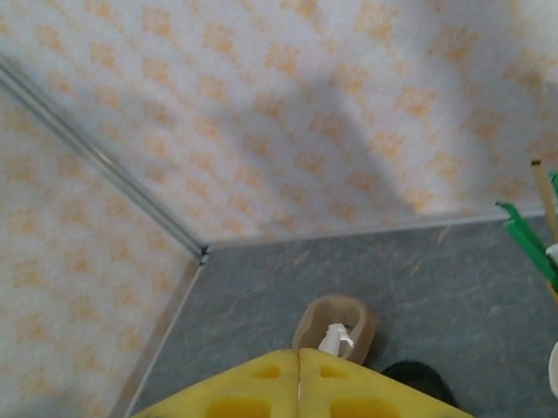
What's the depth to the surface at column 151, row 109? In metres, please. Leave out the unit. 0.791
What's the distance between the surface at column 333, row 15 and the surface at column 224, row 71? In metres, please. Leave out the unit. 0.199
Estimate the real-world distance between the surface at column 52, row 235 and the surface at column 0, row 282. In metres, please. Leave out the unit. 0.118
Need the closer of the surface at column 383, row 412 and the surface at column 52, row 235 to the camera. surface at column 383, row 412
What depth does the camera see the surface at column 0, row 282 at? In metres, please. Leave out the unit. 0.789
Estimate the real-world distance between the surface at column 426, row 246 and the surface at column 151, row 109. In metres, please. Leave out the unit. 0.522
